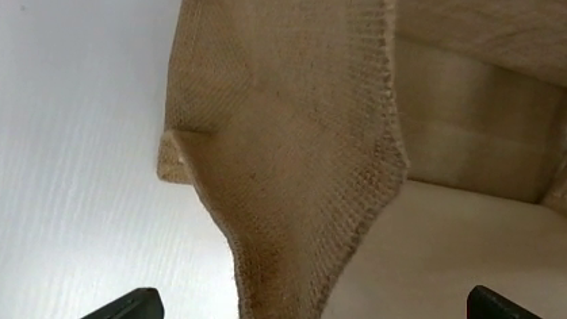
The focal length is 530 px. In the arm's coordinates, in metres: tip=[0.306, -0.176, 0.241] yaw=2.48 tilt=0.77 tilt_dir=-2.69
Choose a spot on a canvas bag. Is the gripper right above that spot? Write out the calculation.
Canvas bag: at (355, 42)
Where the gripper would land: (305, 298)
Error right in the picture ≈ 0.010 m
Error up in the picture ≈ 0.069 m
Picture right, in the arm's axes = (cos(yaw), sin(yaw)) = (cos(2.48), sin(2.48)) = (-0.789, 0.614)
Picture up, in the arm's axes = (-sin(yaw), cos(yaw)) = (-0.614, -0.789)
Move = error right × picture right + error up × picture up = 0.010 × (-0.789, 0.614) + 0.069 × (-0.614, -0.789) = (-0.050, -0.048) m
Goal = tip + move = (0.306, -0.176) + (-0.050, -0.048) = (0.256, -0.224) m
Length of the move = √((-0.050)² + (-0.048)²) = 0.069 m
Lined up (within 0.02 m)? 0.069 ≥ 0.02, so no
